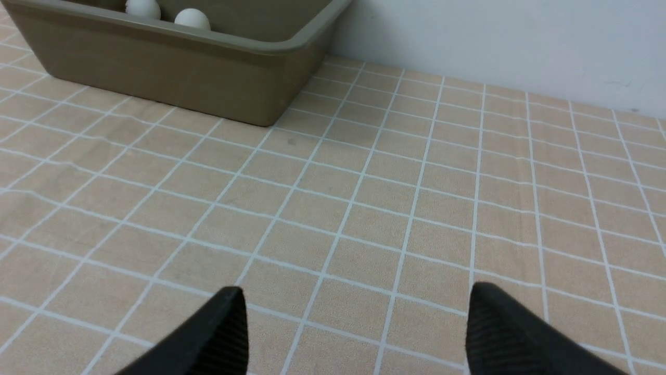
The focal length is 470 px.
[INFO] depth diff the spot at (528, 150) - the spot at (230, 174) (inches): 3.0
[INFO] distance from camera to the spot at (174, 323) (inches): 10.7
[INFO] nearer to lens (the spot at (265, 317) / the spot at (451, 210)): spot at (265, 317)
